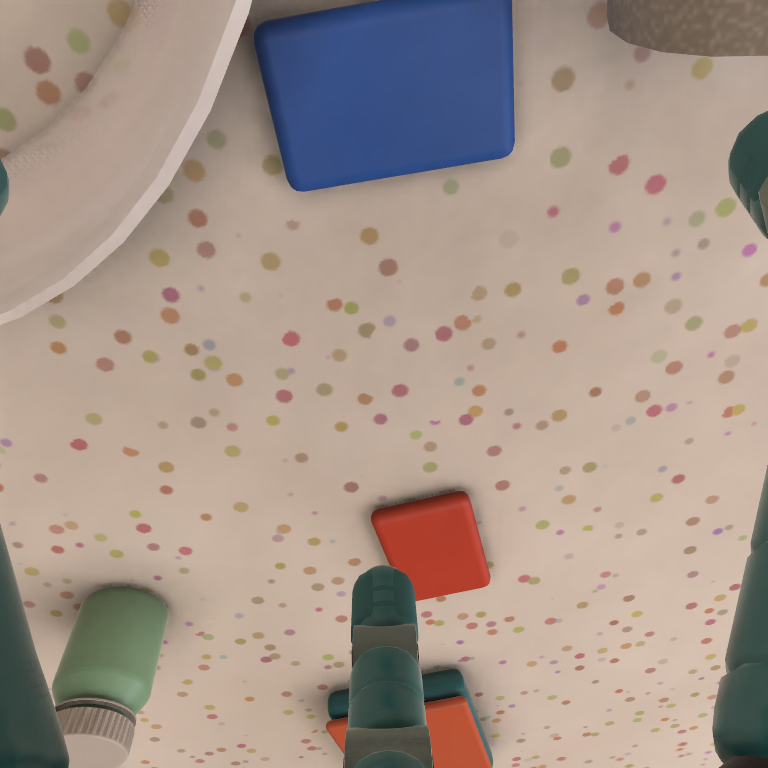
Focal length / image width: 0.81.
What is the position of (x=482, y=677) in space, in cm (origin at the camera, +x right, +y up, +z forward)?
(7.9, -23.5, 50.6)

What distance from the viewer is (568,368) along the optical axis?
1.052ft

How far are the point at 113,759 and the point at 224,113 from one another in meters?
0.347

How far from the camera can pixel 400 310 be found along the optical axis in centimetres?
29.4

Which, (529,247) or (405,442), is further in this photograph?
(405,442)

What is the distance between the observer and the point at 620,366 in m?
0.322

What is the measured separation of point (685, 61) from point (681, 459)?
218 millimetres

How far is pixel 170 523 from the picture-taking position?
374 mm

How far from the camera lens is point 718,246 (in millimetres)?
284

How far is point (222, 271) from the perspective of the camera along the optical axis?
27.7 cm

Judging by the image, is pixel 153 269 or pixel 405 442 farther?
pixel 405 442

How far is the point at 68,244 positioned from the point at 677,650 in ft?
1.681

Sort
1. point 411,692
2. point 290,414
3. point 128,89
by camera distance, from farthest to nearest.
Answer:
point 290,414, point 128,89, point 411,692

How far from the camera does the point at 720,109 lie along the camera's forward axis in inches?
9.74

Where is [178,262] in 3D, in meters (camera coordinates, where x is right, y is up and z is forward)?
(-0.089, 0.053, 0.273)

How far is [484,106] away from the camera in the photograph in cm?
23.0

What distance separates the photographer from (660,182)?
0.866 feet

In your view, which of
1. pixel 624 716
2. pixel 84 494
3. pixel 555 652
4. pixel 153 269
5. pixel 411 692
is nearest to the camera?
pixel 411 692

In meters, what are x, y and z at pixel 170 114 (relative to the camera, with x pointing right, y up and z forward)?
(-0.063, 0.080, 0.186)

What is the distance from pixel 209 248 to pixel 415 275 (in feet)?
0.297

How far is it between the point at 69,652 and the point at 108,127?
308 mm

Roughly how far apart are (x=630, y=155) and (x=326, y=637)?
0.370 metres

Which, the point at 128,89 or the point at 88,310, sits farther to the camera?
the point at 88,310
